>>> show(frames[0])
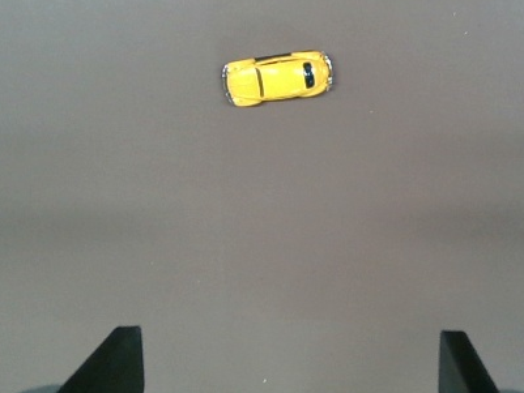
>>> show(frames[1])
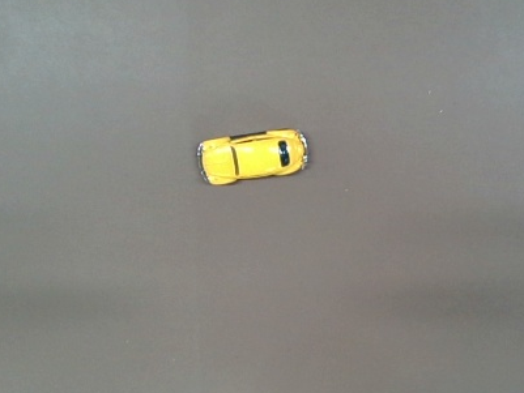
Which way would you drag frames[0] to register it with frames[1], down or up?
Down
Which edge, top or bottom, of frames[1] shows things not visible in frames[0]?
Top
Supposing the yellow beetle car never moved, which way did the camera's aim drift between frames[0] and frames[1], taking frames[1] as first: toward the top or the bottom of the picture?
The bottom
